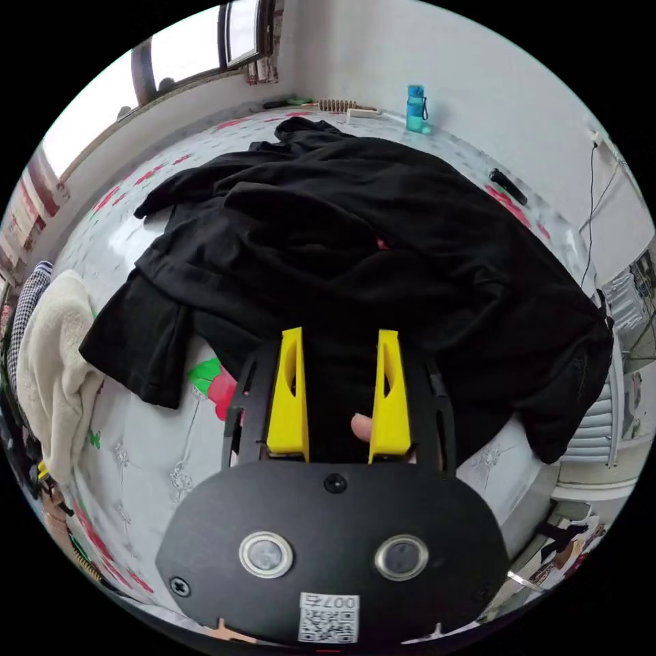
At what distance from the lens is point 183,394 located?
17.3 centimetres
